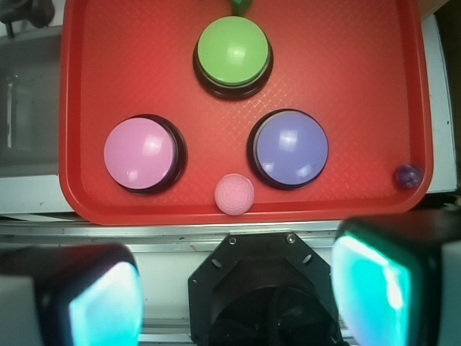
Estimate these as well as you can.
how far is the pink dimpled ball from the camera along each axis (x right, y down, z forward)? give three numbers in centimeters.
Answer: -0.6, 2.9, 26.0
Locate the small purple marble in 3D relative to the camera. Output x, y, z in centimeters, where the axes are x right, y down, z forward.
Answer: 18.0, 1.4, 27.6
